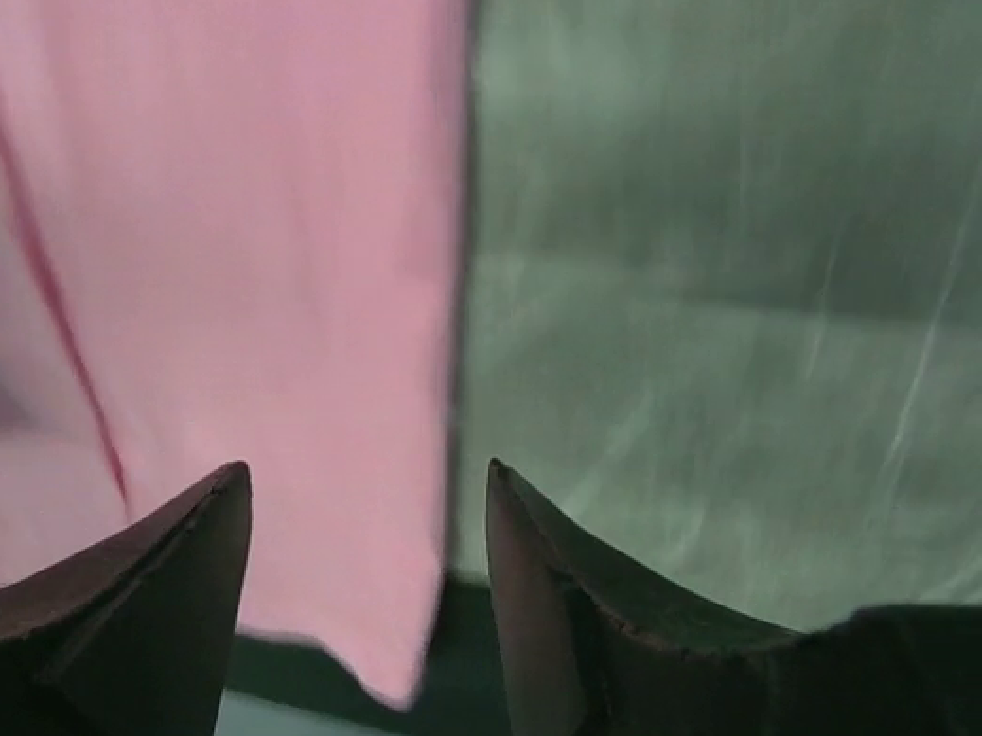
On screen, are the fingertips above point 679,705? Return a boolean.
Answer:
true
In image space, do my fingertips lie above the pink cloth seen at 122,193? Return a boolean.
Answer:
false
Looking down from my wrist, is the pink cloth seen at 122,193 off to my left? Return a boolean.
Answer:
true
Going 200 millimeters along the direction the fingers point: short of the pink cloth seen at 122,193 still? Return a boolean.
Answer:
false
